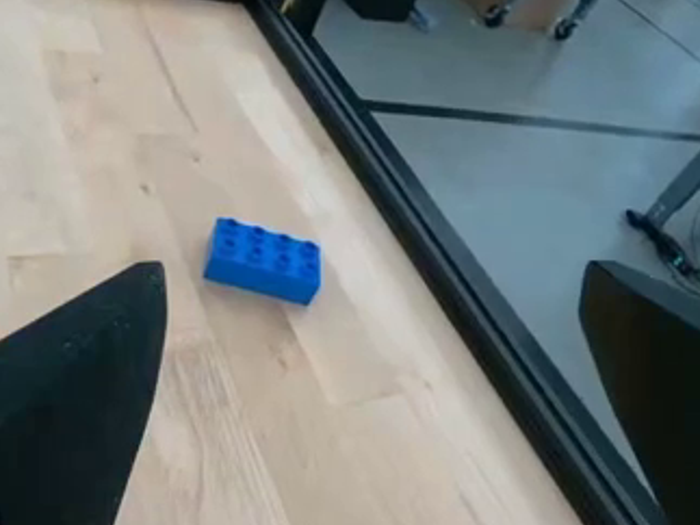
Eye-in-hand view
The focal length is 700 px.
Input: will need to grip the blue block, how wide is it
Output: Around 3.4 centimeters
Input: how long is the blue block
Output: Around 6.1 centimeters
